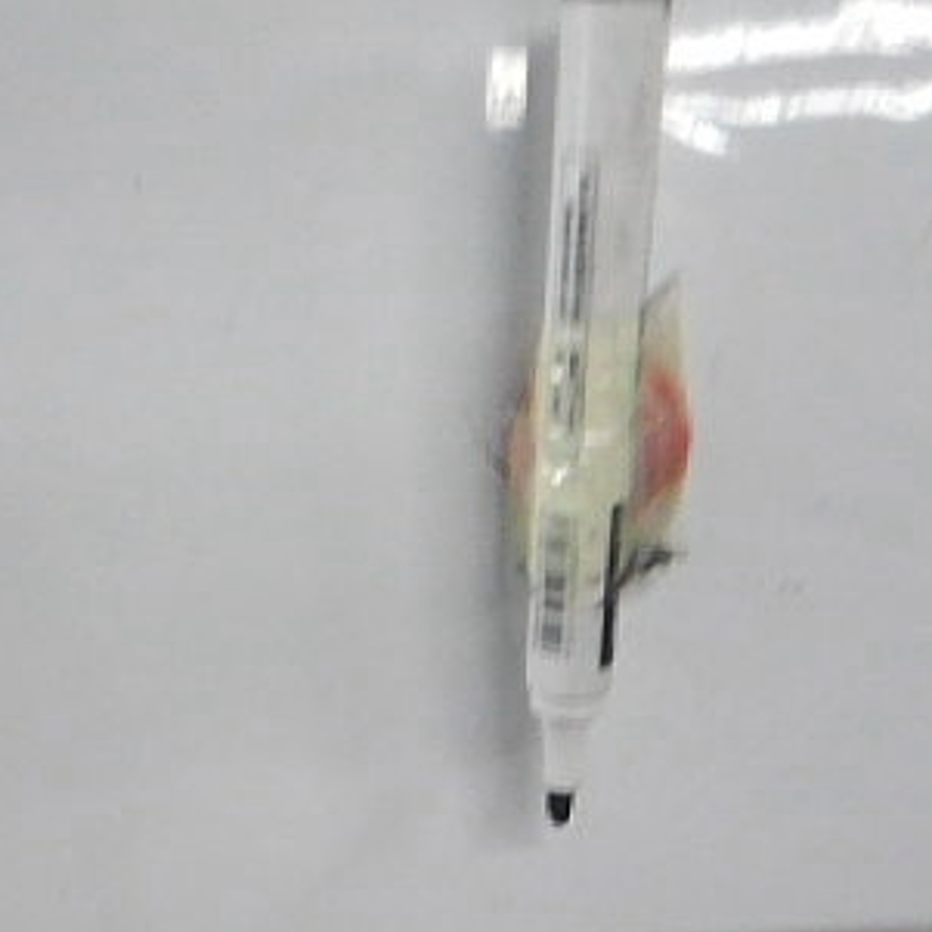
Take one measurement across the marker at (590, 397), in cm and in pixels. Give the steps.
True size ~ 1.7 cm
Edge pixels: (533, 394), (635, 401)
Size in pixels = sqrt((635 - 533)**2 + (401 - 394)**2) = 102 px
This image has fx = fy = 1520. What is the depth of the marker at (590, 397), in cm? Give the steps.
Depth = focal length * true size / size in pixels = 1520 * 1.7 / 102 = 25.3 cm
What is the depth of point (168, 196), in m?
0.25
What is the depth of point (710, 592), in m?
0.27
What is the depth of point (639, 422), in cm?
25.8
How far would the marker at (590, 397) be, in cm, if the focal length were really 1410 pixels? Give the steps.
Depth = focal length * true size / size in pixels = 1410 * 1.7 / 102 = 23.5 cm
